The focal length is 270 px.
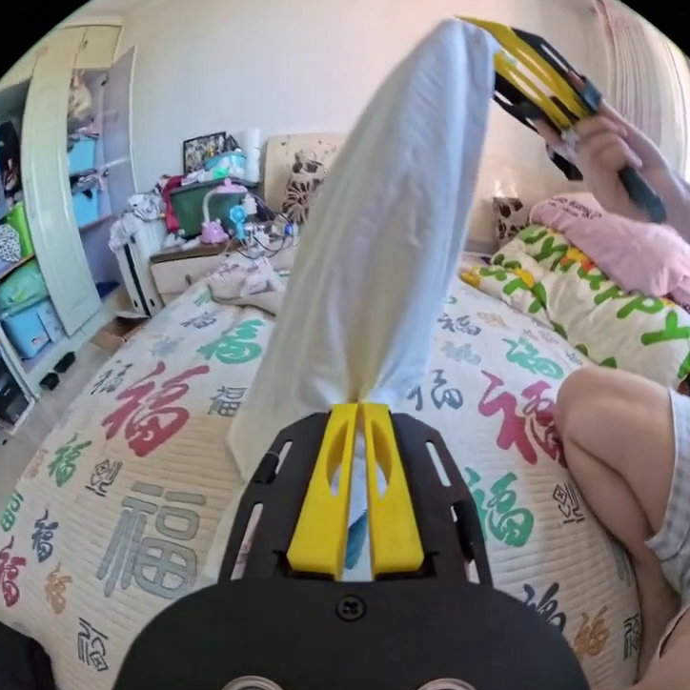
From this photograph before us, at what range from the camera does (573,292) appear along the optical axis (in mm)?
735

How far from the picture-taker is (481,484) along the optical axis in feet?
1.015

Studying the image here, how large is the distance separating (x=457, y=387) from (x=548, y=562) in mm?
340

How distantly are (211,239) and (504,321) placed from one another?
1.517m

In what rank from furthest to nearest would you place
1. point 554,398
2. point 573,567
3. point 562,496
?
point 554,398 → point 562,496 → point 573,567

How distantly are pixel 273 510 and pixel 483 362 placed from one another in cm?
58.9

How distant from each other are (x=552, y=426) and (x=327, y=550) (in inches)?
21.16

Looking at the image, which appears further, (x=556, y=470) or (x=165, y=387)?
(x=165, y=387)

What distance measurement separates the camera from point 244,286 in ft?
2.569

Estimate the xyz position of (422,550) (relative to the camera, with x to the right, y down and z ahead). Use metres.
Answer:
(0.020, 0.052, 0.053)

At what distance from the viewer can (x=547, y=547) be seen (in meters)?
0.220

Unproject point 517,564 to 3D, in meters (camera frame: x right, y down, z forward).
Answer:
(0.213, 0.259, 0.208)

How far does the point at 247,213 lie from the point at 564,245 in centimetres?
161.6

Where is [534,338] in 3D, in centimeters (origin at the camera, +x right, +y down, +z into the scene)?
(55.5, -4.0, 67.4)

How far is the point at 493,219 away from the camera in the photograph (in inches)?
60.16

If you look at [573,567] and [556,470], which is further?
[556,470]

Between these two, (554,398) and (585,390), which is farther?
(554,398)

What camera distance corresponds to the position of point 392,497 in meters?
0.070

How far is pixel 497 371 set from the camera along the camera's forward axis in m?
0.530

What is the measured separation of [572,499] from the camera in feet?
0.900

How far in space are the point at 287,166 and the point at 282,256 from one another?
2.879 feet

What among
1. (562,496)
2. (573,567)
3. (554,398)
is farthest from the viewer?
(554,398)

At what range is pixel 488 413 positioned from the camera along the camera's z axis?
1.393 ft
